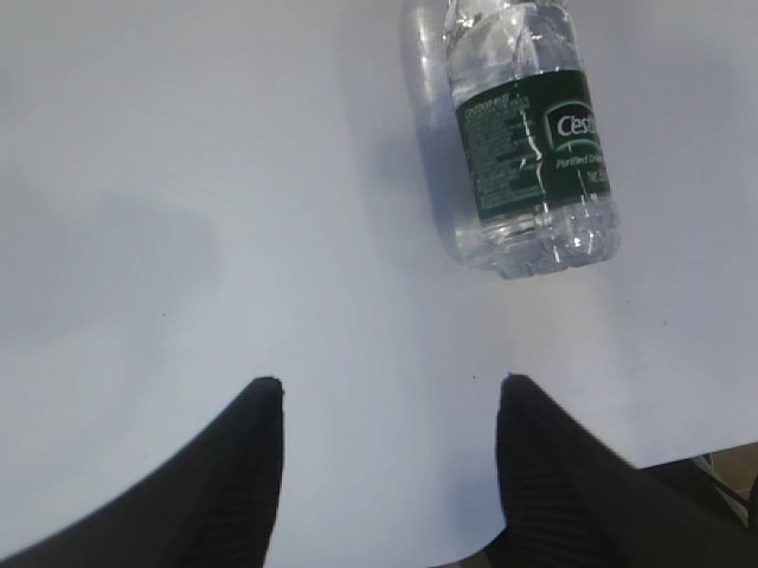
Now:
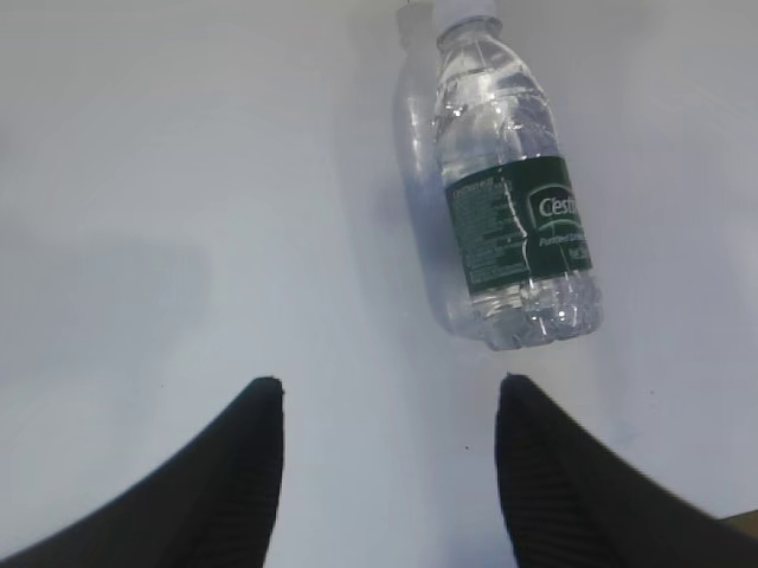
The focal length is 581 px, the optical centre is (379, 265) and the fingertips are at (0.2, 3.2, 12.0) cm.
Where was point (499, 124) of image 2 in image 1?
[515, 37]
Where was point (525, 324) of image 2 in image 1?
[538, 251]
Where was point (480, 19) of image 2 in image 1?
out of view
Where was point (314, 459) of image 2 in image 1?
[320, 390]
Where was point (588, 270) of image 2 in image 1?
[606, 194]
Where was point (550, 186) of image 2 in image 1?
[569, 103]
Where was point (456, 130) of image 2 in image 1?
[469, 44]
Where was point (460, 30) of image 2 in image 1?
out of view
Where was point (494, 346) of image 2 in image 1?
[505, 274]
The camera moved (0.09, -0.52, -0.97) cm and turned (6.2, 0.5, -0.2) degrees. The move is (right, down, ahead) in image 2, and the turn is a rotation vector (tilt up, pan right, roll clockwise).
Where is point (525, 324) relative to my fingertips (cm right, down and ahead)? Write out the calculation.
Same point in image 1: (538, 251)
Lens distortion: small
Without the rotation = (538, 251) rotated by (-6.2, -0.5, 0.2) degrees = (533, 314)
Shift in y = 314 - 324 = -10 px
Pixels from centre = 314 - 265 = 49 px
Depth = (focal length * move down - pixels from centre * move ahead) / shift = (581 * (-0.52) - 49 * (-0.97)) / (-10) = (-302.12 - (-47.53)) / (-10) = -254.59 / (-10) = 25.5 cm
Right of the camera = (x - centre x) * depth / focal length = (525 - 379) * 25.5 / 581 = 6.4 cm
Down from the camera = (y - centre y) * depth / focal length = (324 - 265) * 25.5 / 581 = 2.6 cm
From the fingertips = (right, down, depth) - fingertips = (6.4, 2.6, 25.5) - (0.2, 3.2, 12.0) = (6.2, -0.6, 13.5) cm
Between the fingers? no
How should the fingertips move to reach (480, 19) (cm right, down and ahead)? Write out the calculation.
Same point in image 1: out of view, so can't triangulate
Depth by eye ≈ 28.4 cm
Right of the camera = (x - centre x) * depth / focal length = (480 - 379) * 28.4 / 581 = 4.9 cm
Down from the camera = (y - centre y) * depth / focal length = (19 - 265) * 28.4 / 581 = -12.0 cm
From the fingertips = (right, down, depth) - fingertips = (4.9, -12.0, 28.4) - (0.2, 3.2, 12.0) = (4.7, -15.2, 16.4) cm
Between the fingers? no
